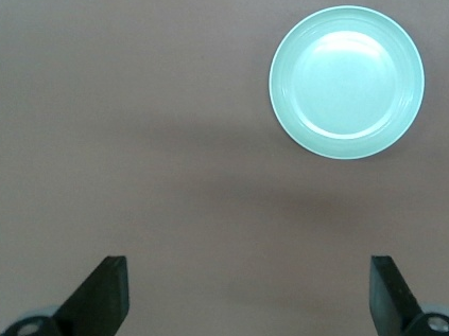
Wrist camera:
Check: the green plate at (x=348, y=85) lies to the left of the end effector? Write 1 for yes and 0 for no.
0

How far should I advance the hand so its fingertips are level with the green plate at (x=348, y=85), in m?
0.391

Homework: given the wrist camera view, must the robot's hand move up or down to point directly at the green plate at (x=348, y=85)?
up

